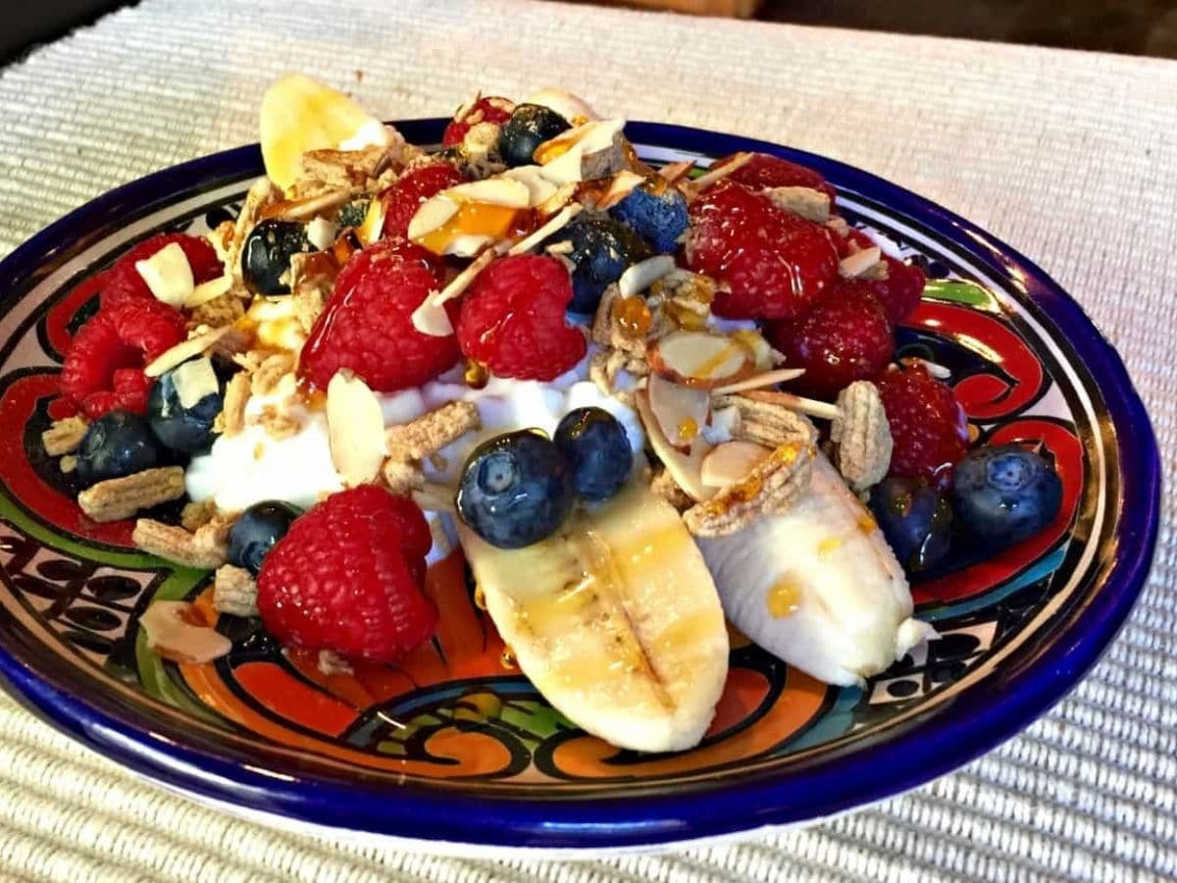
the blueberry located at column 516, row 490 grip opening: 0.015 meters.
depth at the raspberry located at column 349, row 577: 0.228 meters.
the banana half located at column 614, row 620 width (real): 0.028 meters.
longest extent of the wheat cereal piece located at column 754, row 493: 0.019 meters.
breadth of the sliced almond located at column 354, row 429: 0.008 meters.
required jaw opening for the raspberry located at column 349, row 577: 0.022 meters.
